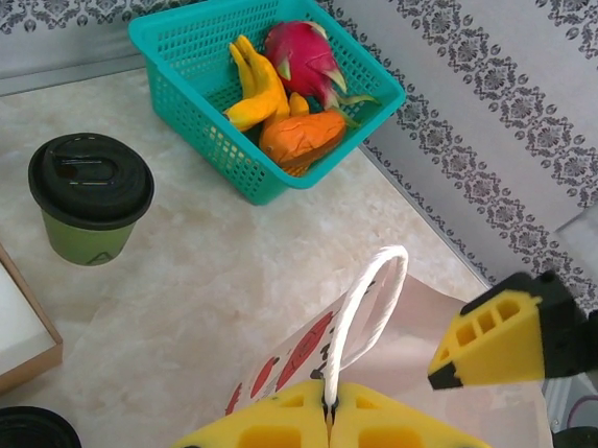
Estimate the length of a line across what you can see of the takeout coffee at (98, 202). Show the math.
Physical span ≈ 11.3 cm
Edges: (73, 134), (118, 255)
Span in the image = √((118 - 73)² + (255 - 134)²) = 129 px
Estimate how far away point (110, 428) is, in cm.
34.6
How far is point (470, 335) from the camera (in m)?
0.206
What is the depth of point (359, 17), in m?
0.687
